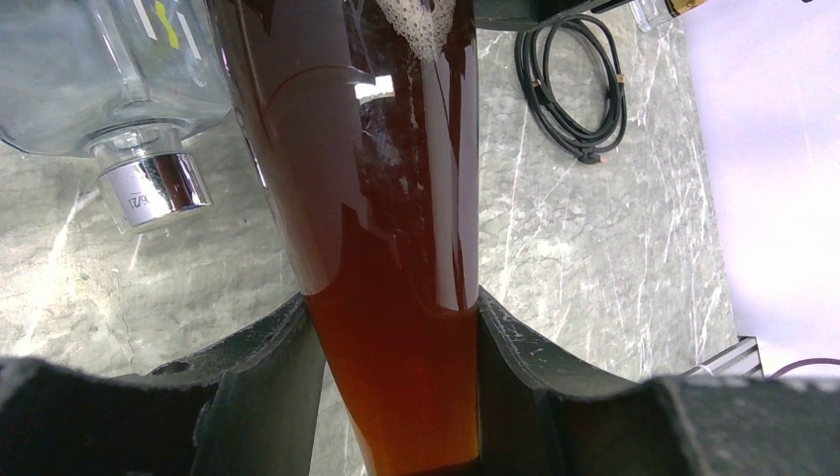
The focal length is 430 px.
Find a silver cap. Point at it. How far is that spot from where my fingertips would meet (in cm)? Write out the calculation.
Where the fingertips would meet: pixel (401, 291), depth ≈ 14.9 cm
Silver cap: pixel (153, 188), depth ≈ 14.9 cm
Ahead = object depth − fingertip depth = 14.9 − 14.9 = 0.0 cm
Right of the fingertips ≈ -8.8 cm
Down from the fingertips ≈ -3.6 cm
Straight-line distance = √(ahead² + right² + down²) = √(0.0² + (-8.8)² + (-3.6)²) = 9.5 cm
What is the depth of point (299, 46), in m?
0.08
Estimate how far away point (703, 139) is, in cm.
66.8
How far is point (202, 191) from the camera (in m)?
0.16
